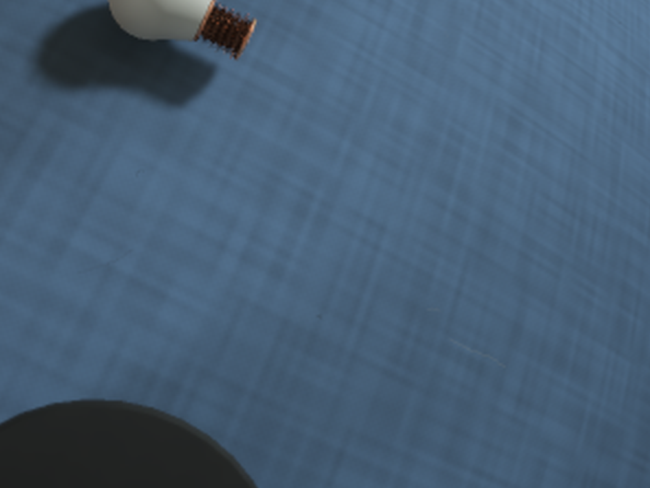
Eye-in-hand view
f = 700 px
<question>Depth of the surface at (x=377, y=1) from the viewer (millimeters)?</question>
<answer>236 mm</answer>
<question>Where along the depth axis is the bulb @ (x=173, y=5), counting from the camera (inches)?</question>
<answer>7.0 in</answer>
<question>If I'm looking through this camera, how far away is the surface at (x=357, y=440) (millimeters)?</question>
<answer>187 mm</answer>
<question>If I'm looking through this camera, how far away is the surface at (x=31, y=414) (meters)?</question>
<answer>0.084 m</answer>
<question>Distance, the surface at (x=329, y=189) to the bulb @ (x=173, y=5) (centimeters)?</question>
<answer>6.9 cm</answer>
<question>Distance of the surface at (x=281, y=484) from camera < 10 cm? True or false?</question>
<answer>false</answer>
